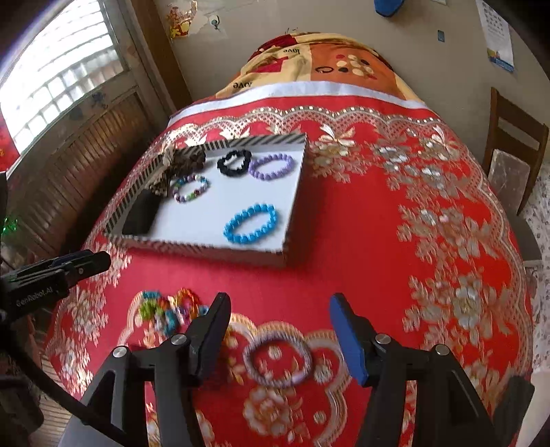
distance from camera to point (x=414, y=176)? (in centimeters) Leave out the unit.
26.6
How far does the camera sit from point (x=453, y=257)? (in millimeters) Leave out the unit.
186
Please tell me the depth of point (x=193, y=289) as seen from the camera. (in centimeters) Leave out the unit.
22.9
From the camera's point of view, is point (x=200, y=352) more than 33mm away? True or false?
true
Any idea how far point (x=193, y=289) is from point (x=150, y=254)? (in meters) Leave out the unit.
0.107
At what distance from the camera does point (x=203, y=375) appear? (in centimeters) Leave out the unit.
6.4
